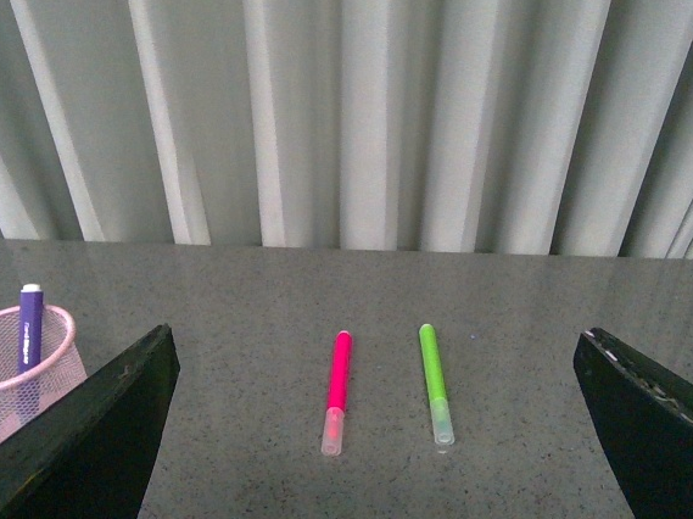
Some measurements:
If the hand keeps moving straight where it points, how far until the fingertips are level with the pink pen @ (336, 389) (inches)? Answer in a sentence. Only counting the approach direction, the pink pen @ (336, 389) is forward of the fingertip plane by 8.7in.
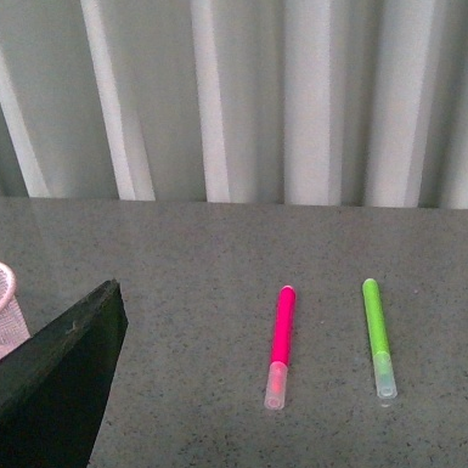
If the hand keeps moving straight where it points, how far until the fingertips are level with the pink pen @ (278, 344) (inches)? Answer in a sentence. Only counting the approach direction, the pink pen @ (278, 344) is forward of the fingertip plane by 8.7in.
